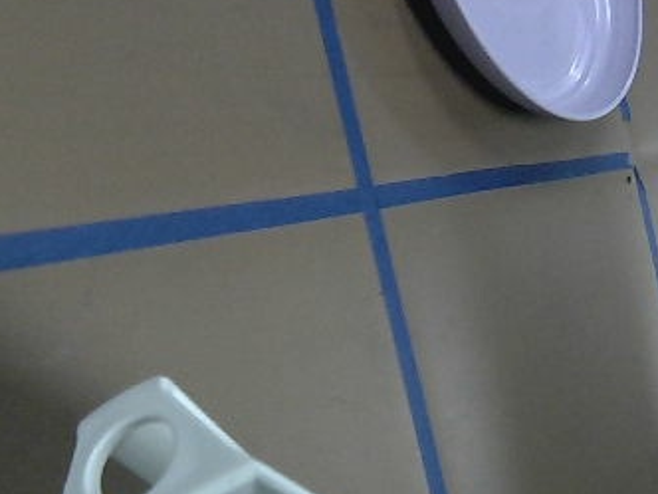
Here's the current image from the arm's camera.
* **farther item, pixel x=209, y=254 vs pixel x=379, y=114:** pixel x=379, y=114
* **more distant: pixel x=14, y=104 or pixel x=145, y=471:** pixel x=14, y=104
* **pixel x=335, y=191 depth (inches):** 13.9
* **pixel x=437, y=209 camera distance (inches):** 15.5
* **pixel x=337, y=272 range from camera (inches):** 13.6
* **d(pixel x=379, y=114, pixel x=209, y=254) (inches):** 4.3
